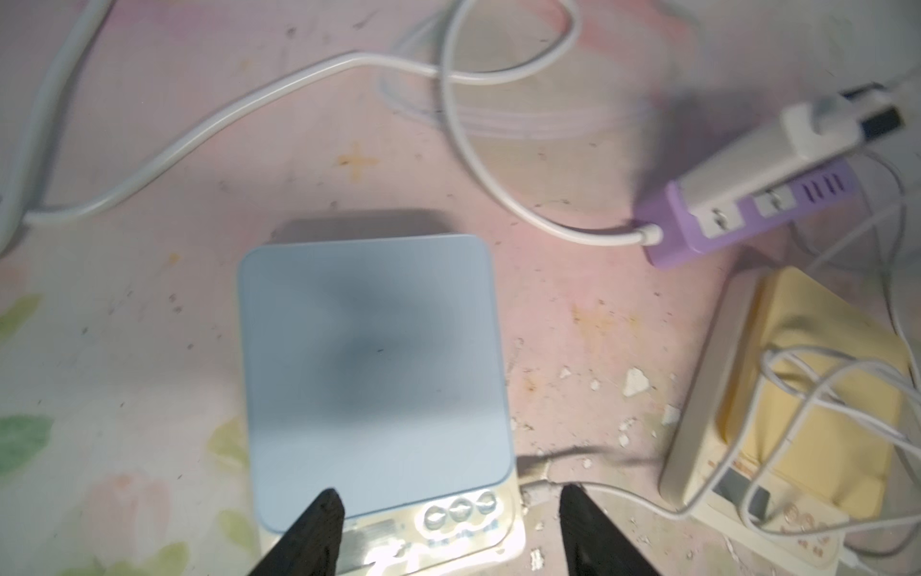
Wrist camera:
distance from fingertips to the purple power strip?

about 34.0 cm

